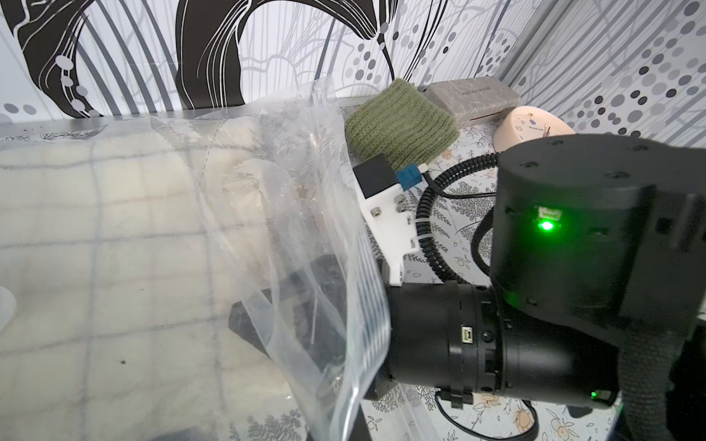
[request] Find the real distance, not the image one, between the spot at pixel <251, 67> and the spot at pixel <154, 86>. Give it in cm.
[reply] 11 centimeters
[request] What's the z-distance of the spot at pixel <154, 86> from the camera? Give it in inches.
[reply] 13 inches
